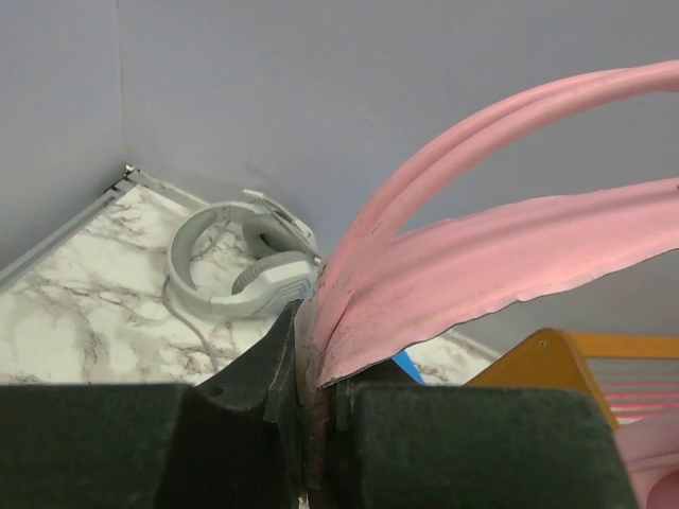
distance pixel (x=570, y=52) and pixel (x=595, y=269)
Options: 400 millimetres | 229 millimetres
400 millimetres
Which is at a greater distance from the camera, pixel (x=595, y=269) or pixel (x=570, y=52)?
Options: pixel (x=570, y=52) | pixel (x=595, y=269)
pixel (x=570, y=52)
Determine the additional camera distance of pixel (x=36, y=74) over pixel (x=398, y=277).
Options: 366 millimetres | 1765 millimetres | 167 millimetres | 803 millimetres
366 millimetres
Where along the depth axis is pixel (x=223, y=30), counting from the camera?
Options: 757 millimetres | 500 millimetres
500 millimetres
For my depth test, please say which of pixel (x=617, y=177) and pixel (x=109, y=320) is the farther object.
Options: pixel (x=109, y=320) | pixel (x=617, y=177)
pixel (x=109, y=320)
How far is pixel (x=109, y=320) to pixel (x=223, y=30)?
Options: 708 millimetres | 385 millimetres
385 millimetres
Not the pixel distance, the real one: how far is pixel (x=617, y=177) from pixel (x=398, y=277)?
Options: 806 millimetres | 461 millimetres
461 millimetres
